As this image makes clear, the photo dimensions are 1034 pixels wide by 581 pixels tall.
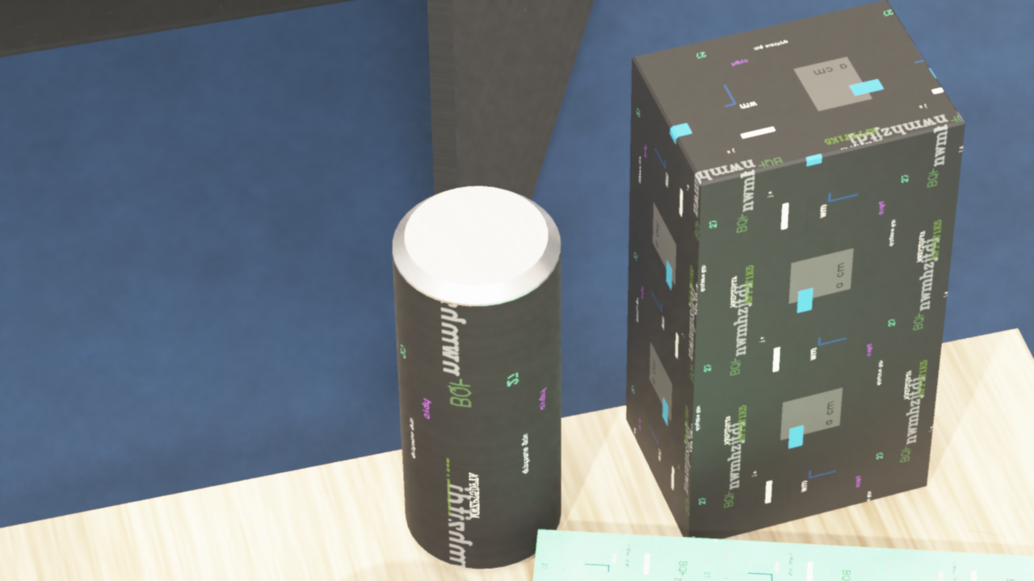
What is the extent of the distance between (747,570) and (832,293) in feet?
0.319

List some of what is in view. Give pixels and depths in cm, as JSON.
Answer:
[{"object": "can", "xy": [479, 375], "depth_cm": 111.6}]

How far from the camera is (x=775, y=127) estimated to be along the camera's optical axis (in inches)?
43.03

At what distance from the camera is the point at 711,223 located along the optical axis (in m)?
1.088

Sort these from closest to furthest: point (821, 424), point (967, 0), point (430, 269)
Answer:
point (430, 269)
point (821, 424)
point (967, 0)

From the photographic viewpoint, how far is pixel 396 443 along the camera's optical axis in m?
2.161

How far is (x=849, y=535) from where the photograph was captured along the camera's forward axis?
1.197 meters

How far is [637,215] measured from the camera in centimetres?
115.6

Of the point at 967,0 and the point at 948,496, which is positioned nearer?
the point at 948,496

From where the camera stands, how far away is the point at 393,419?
2175 mm

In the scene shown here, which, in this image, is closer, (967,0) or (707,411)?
(707,411)

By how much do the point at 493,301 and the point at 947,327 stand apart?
1.167 metres

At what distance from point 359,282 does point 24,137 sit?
0.880ft

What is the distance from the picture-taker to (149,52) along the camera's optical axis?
2424 mm

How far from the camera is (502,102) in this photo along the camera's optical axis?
2.147 metres

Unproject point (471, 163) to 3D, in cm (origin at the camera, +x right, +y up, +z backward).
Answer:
(-2.7, 7.4, -207.3)

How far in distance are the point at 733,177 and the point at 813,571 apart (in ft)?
0.490

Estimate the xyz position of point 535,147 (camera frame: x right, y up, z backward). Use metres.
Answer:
(0.012, 0.093, -2.294)
